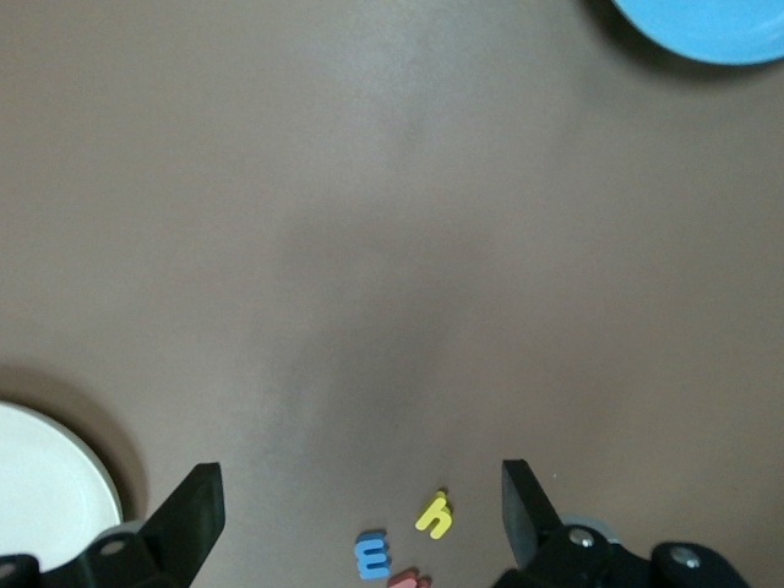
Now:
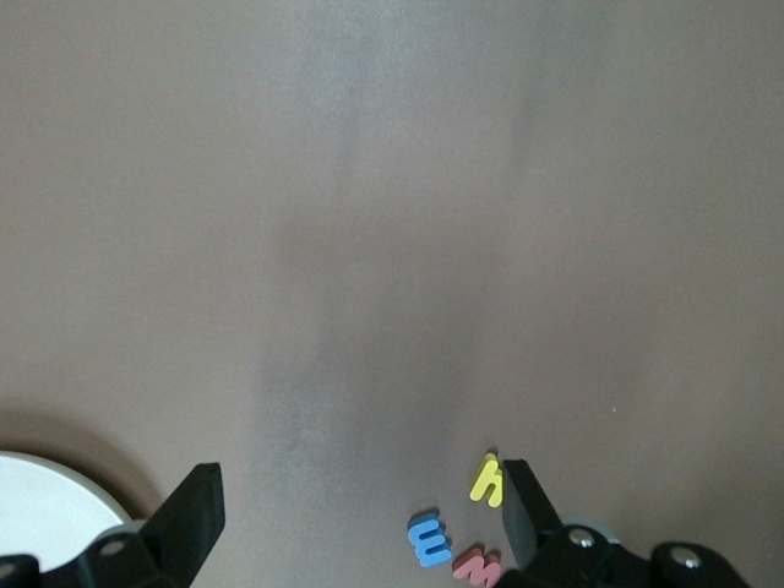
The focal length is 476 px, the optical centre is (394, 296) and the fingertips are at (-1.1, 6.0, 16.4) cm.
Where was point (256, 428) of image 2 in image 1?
[243, 426]
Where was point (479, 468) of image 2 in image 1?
[428, 503]
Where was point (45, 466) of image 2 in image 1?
[47, 423]
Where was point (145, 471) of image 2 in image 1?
[136, 446]
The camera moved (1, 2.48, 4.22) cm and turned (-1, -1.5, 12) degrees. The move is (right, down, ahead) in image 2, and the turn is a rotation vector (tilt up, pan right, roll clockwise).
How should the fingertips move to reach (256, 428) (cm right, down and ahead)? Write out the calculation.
Same point in image 1: (243, 426)
Lens distortion: small
Without the rotation = (243, 426) rotated by (1, 1.5, -12) degrees = (286, 443)
Parallax in x = 286 - 256 = 30 px
Pixels from centre = 286 - 394 = -108 px
Depth = (focal length * move right - pixels from centre * move ahead) / parallax = (476 * 1 - (-108) * 4.22) / 30 = (476 - (-455.76)) / 30 = 931.76 / 30 = 31.1 cm
Right of the camera = (x - centre x) * depth / focal length = (256 - 394) * 31.1 / 476 = -9.0 cm
Down from the camera = (y - centre y) * depth / focal length = (428 - 296) * 31.1 / 476 = 8.6 cm
Offset = (right, down, depth) - fingertips = (-9.0, 8.6, 31.1) - (-1.1, 6.0, 16.4) = (-7.9, 2.6, 14.7) cm
Between the fingers? no
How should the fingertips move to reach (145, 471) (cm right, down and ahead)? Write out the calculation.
Same point in image 1: (136, 446)
Lens distortion: small
Without the rotation = (136, 446) rotated by (1, 1.5, -12) degrees = (188, 483)
Parallax in x = 188 - 145 = 43 px
Pixels from centre = 188 - 394 = -206 px
Depth = (focal length * move right - pixels from centre * move ahead) / parallax = (476 * 1 - (-206) * 4.22) / 43 = (476 - (-869.32)) / 43 = 1345.32 / 43 = 31.3 cm
Right of the camera ≈ -16.7 cm
Down from the camera ≈ 11.6 cm
Offset = (right, down, depth) - fingertips = (-16.7, 11.6, 31.3) - (-1.1, 6.0, 16.4) = (-15.6, 5.6, 14.9) cm
Between the fingers? no
